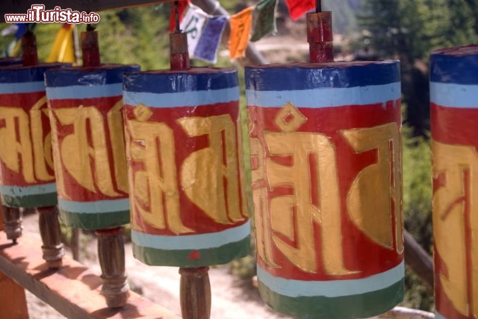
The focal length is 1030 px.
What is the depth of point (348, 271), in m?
1.723
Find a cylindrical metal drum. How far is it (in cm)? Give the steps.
Location: (185, 167)
Edges: (177, 71), (193, 266)
Span in the image = √((193 - 177)² + (266 - 71)²) = 196 px
Real span ≈ 38.4 cm
Depth = focal length × real span / span in the image = 1030 × 38.4 / 196 = 201.8 cm
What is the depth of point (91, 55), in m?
2.353
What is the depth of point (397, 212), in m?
1.762
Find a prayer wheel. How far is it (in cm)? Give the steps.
Location: (93, 156)
Edges: (87, 26), (111, 307)
Span in the image = √((111 - 87)² + (307 - 26)²) = 282 px
Real span ≈ 62.6 cm
Depth = focal length × real span / span in the image = 1030 × 62.6 / 282 = 228.6 cm
